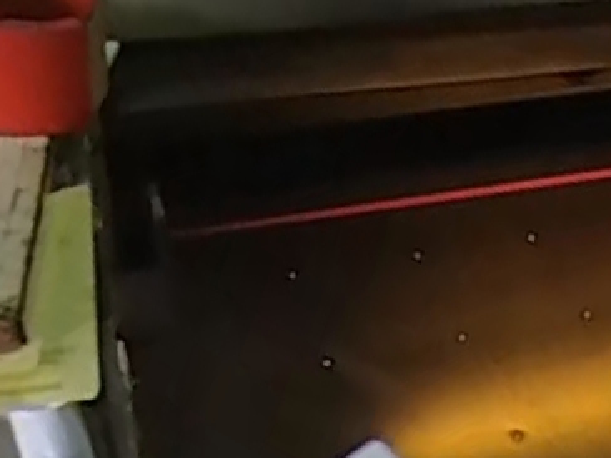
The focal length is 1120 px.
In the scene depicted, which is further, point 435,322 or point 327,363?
point 435,322

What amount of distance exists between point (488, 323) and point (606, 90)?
0.895 feet

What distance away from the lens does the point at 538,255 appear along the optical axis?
102.0cm

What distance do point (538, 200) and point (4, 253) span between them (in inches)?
27.74

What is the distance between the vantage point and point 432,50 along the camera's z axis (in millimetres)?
968

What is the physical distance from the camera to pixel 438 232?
100.2 cm

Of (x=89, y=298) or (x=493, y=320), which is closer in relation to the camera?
(x=89, y=298)

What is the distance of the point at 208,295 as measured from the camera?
87.3 centimetres

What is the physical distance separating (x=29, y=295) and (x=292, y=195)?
69.5 centimetres

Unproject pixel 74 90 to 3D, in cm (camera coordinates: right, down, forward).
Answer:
(-11.8, -7.1, 60.4)

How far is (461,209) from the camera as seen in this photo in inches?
40.51

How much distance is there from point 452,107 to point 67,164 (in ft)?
1.70

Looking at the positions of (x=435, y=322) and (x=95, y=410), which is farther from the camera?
(x=435, y=322)

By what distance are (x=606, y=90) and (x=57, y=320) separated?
0.74 metres

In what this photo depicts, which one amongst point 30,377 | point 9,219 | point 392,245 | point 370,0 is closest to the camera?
point 30,377

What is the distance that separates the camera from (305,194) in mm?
1193

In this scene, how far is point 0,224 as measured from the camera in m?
0.54

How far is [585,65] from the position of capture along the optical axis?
1.03 meters

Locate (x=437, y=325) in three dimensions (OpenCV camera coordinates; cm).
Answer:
(12.0, 8.8, 101.8)

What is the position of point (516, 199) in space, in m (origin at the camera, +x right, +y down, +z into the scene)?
(0.211, -0.030, 1.112)

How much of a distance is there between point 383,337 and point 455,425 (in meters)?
0.13

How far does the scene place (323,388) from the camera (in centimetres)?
88.6

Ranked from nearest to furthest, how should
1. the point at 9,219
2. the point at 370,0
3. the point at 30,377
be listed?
the point at 30,377, the point at 9,219, the point at 370,0
